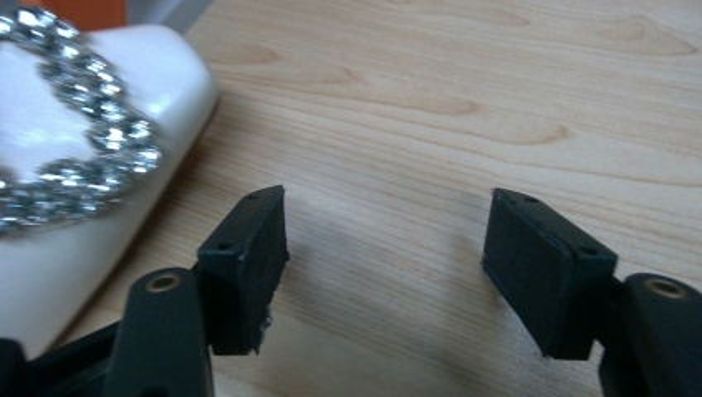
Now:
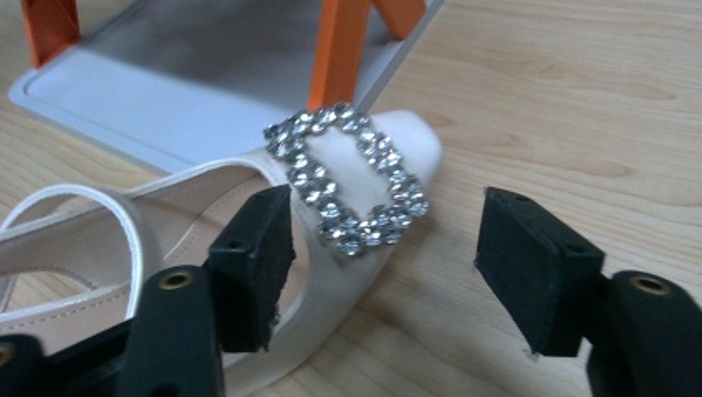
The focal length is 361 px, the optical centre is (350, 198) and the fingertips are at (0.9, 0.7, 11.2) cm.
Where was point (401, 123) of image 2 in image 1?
[141, 40]
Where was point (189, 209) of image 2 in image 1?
out of view
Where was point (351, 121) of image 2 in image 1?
[42, 34]
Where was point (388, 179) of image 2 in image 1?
[92, 117]
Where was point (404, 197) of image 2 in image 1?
[117, 143]
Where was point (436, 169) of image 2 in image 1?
[202, 106]
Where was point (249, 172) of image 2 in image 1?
out of view
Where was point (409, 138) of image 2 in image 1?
[151, 61]
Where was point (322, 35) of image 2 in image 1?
out of view
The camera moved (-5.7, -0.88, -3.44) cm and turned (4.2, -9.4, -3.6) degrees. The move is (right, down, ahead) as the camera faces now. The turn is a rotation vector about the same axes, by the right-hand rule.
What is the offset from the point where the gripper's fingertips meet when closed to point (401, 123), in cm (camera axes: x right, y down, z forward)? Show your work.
Match in image 1: (141, 40)
Lens distortion: small
Without the rotation = (141, 40) rotated by (-4.2, 9.4, 3.6) degrees = (227, 71)
Parallax in x = 227 − 401 = -174 px
Pixels from centre = 227 − 350 = -123 px
Depth = (focal length × move right − pixels from centre × move ahead) / parallax = (361 × (-5.7) − (-123) × (-3.44)) / (-174) = (-2057.7 − 423.12) / (-174) = -2480.82 / (-174) = 14.3 cm
Right of the camera = (x − centre x) × depth / focal length = (401 − 350) × 14.3 / 361 = 2.0 cm
Down from the camera = (y − centre y) × depth / focal length = (123 − 198) × 14.3 / 361 = -3.0 cm
Offset = (right, down, depth) − fingertips = (2.0, -3.0, 14.3) − (0.9, 0.7, 11.2) = (1.1, -3.7, 3.1) cm
Between the fingers? no
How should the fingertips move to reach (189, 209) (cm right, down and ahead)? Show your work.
Match in image 1: out of view, so can't triangulate
Depth ≈ 15.3 cm
Right of the camera = (x − centre x) × depth / focal length = (189 − 350) × 15.3 / 361 = -6.8 cm
Down from the camera = (y − centre y) × depth / focal length = (209 − 198) × 15.3 / 361 = 0.5 cm
Offset = (right, down, depth) − fingertips = (-6.8, 0.5, 15.3) − (0.9, 0.7, 11.2) = (-7.7, -0.2, 4.1) cm
Between the fingers? no
